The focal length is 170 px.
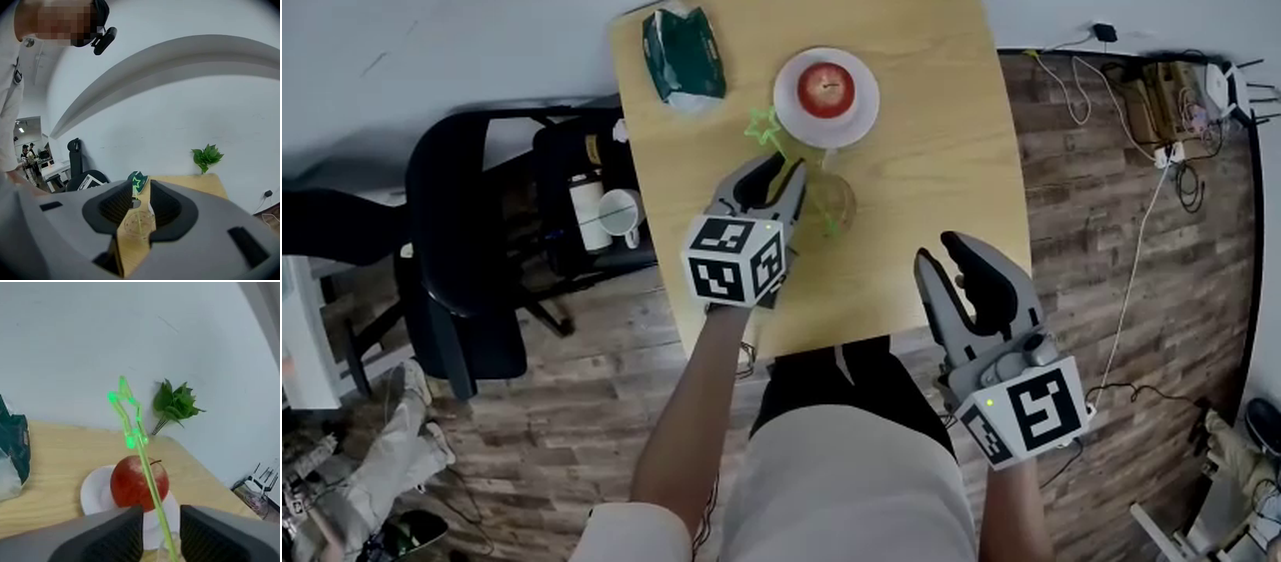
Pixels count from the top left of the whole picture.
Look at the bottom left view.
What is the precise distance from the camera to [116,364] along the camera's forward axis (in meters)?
0.384

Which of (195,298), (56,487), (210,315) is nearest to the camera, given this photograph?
(56,487)

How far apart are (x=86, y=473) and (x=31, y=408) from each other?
0.196m

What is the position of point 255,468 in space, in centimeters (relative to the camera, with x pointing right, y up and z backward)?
(144.8, -60.2, -176.8)

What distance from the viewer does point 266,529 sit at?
0.057 metres

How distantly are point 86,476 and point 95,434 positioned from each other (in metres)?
0.153

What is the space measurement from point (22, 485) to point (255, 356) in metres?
0.909

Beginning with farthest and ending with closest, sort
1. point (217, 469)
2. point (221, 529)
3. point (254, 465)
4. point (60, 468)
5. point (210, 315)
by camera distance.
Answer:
point (254, 465), point (217, 469), point (210, 315), point (60, 468), point (221, 529)

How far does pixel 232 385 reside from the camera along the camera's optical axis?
0.653m

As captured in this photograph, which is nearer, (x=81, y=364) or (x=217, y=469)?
(x=81, y=364)

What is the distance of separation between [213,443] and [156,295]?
72.1 cm

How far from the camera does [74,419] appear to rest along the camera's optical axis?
398mm

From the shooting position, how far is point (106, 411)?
43.2cm

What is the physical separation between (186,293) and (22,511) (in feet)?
1.807

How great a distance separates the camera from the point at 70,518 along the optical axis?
187mm

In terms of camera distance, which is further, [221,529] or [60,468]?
[60,468]

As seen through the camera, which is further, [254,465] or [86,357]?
[254,465]

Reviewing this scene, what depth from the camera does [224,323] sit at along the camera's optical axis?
0.470 meters

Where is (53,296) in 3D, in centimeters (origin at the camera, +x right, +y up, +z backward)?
(-16.7, 23.2, -25.7)

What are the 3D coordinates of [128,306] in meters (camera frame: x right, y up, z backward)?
(-0.031, 0.254, -0.328)

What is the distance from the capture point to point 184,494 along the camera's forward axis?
31.9cm

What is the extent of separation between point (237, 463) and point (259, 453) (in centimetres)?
54.4

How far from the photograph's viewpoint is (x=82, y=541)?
0.214 ft
